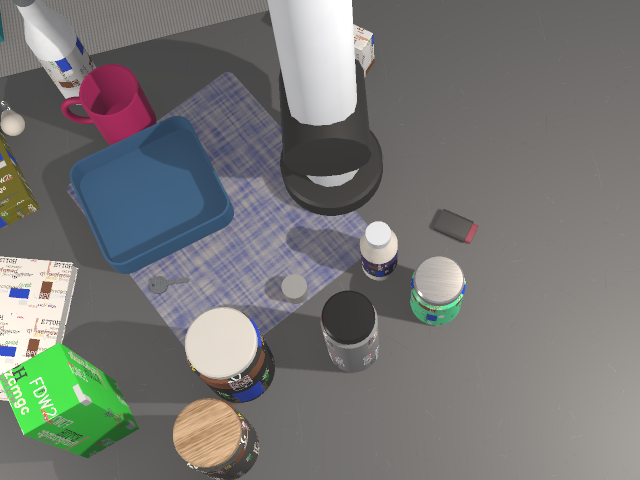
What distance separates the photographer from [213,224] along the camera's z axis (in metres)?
1.170

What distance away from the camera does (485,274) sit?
3.757 feet

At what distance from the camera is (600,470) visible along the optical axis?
105.3 cm

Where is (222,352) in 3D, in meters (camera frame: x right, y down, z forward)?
(-0.106, 0.123, 0.984)

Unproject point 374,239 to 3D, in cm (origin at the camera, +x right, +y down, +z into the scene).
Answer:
(6.4, -0.1, 105.4)

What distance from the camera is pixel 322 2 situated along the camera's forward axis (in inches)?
31.24

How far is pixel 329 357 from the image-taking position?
3.688ft

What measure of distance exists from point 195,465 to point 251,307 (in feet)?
0.822

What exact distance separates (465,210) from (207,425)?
0.442 metres

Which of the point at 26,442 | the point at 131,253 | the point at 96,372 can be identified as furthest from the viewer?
the point at 131,253

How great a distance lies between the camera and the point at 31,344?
44.76 inches

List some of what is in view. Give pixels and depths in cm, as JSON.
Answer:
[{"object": "jar", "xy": [215, 439], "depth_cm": 96.7}, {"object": "mug", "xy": [111, 98], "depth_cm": 125.0}]

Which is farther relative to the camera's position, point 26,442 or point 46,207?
point 46,207

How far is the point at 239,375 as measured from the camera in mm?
991

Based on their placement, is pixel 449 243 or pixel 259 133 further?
pixel 259 133

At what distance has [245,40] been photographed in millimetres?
1292

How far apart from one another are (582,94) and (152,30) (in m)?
1.496

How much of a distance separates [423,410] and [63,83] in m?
0.644
